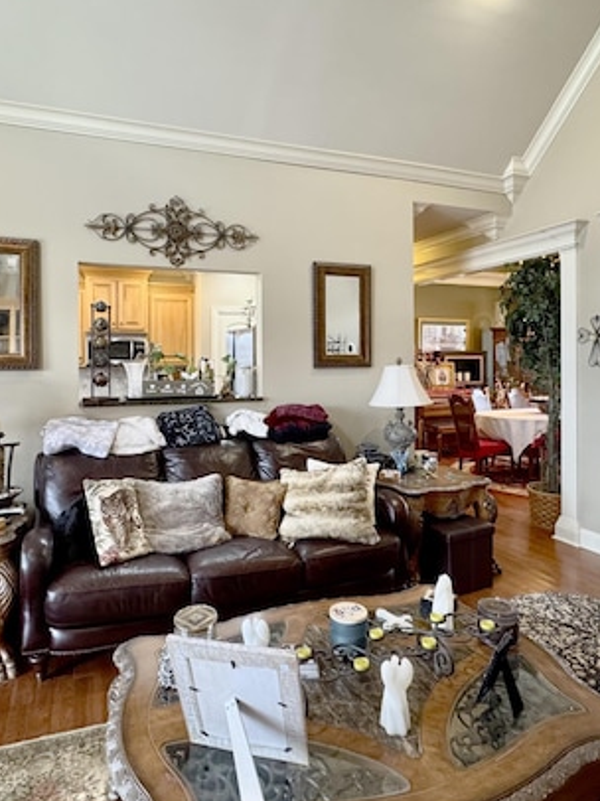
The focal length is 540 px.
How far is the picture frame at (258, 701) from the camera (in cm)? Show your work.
Edge pixels: (178, 697), (304, 697)
Actual size ≈ 28.0 cm
Size in pixels = 304 − 178 = 126 px
Depth = focal length × actual size ÷ size in pixels = 540 × 28.0 ÷ 126 = 120.0 cm
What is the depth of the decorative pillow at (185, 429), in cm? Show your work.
Edge pixels: (160, 432), (218, 422)
Actual size ≈ 38.1 cm
Size in pixels = √((218 − 160)² + (432 − 422)²) = 59 px
Depth = focal length × actual size ÷ size in pixels = 540 × 38.1 ÷ 59 = 348.7 cm
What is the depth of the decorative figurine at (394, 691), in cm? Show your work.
Edge pixels: (396, 654), (396, 737)
Actual size ≈ 21.4 cm
Size in pixels = 737 − 654 = 83 px
Depth = focal length × actual size ÷ size in pixels = 540 × 21.4 ÷ 83 = 139.2 cm
